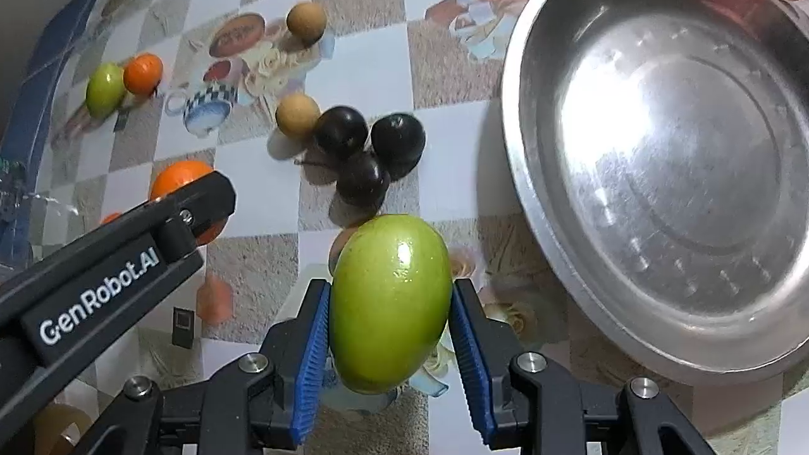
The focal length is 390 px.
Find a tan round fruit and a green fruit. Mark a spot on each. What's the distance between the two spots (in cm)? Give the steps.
Tan round fruit: at (297, 115), depth: about 20.2 cm
Green fruit: at (392, 304), depth: about 10.2 cm
Offset across the image: about 8.6 cm
Depth offset = 20.2 - 10.2 = 10.0 cm
Distance = sqrt(offset across the image^2 + depth offset^2) = sqrt(8.6^2 + 10.0^2) = 13.2 cm
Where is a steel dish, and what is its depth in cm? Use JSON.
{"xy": [683, 161], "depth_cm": 15.5}
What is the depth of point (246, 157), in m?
0.229
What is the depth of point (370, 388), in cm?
10.6
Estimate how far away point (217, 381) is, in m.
0.070
